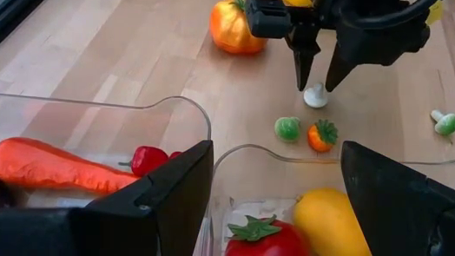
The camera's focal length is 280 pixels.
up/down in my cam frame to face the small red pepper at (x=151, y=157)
down
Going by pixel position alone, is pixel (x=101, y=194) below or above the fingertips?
Below.
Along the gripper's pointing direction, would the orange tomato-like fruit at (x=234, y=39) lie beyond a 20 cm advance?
Yes.
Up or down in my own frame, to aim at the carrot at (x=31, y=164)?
down
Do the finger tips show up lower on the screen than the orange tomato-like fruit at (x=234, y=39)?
Yes.
